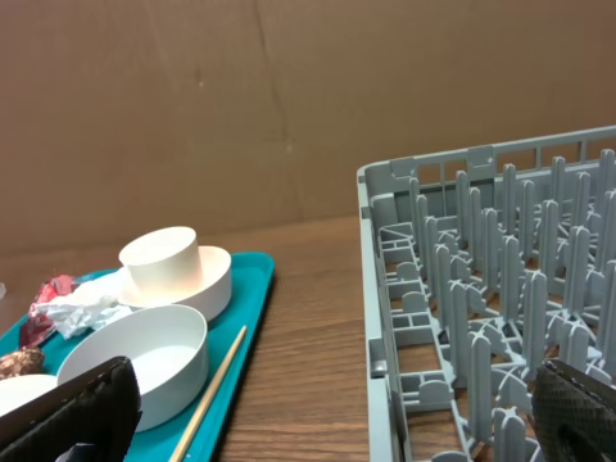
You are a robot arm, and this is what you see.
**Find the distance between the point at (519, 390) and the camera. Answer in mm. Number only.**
251

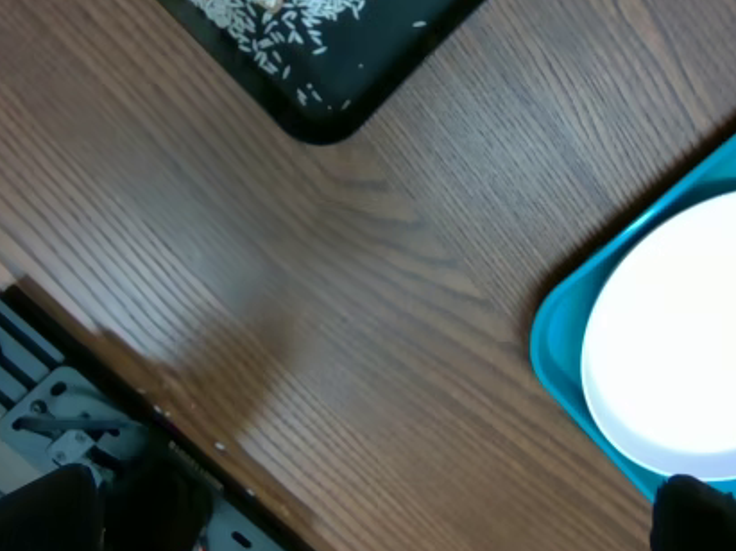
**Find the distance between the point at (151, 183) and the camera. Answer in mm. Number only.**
328

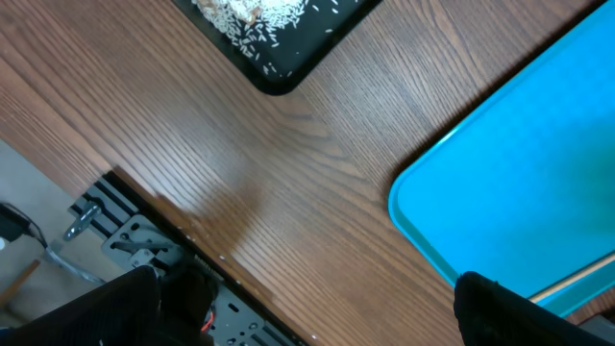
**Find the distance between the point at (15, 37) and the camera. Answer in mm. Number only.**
300

